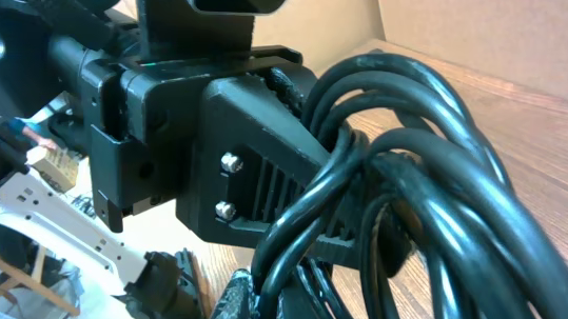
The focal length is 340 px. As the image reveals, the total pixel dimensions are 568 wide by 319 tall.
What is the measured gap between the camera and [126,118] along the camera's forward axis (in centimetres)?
10.5

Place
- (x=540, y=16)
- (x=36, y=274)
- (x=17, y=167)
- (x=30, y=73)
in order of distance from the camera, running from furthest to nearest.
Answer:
(x=36, y=274)
(x=540, y=16)
(x=17, y=167)
(x=30, y=73)

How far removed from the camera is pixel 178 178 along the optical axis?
0.422ft

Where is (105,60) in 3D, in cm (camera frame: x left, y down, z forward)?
(5.8, -3.2, 10.9)

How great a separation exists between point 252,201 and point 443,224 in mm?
72

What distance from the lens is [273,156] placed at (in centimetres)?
10.7

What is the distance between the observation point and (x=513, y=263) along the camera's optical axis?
6.5cm

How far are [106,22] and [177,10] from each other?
6.4 centimetres

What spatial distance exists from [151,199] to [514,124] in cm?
69.7

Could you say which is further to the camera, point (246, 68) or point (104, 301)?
point (104, 301)

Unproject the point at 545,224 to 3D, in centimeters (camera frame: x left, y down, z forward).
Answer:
(-36.5, 9.2, 48.4)

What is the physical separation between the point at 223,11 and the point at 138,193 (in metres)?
0.068

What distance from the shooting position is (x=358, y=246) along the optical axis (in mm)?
105

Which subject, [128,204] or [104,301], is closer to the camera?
[128,204]

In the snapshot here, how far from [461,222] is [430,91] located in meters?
0.037

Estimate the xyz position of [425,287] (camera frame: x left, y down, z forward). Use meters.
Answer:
(-0.196, 0.179, 0.478)

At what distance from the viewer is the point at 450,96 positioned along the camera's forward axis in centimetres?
8.8

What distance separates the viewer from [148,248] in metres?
0.756

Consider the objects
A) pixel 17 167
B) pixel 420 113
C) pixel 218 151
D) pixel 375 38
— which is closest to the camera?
pixel 420 113

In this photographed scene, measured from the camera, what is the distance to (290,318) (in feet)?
0.221

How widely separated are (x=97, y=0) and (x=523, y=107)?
29.10 inches

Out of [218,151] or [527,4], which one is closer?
[218,151]

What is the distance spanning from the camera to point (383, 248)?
0.104 meters
